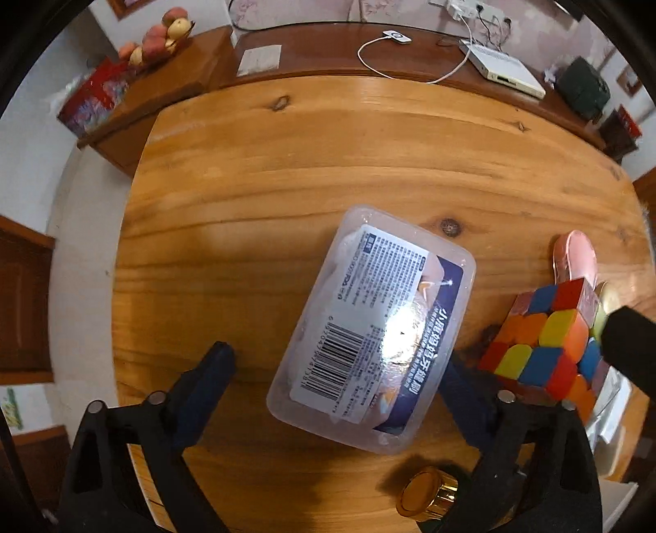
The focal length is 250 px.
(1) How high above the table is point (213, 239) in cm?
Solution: Its height is 0.0 centimeters.
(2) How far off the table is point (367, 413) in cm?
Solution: Its height is 3.3 centimeters.
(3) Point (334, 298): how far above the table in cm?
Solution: It's 3.2 centimeters up.
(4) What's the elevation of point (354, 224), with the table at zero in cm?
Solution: It's 3.2 centimeters up.
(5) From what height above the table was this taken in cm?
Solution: The camera is at 12.0 centimeters.
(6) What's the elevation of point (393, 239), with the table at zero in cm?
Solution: Its height is 3.3 centimeters.
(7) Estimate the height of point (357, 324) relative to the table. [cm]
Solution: Its height is 3.3 centimeters.
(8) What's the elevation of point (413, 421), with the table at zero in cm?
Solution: Its height is 3.2 centimeters.
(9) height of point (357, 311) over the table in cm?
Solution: Its height is 3.3 centimeters.
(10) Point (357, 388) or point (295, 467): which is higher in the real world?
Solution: It's point (357, 388).
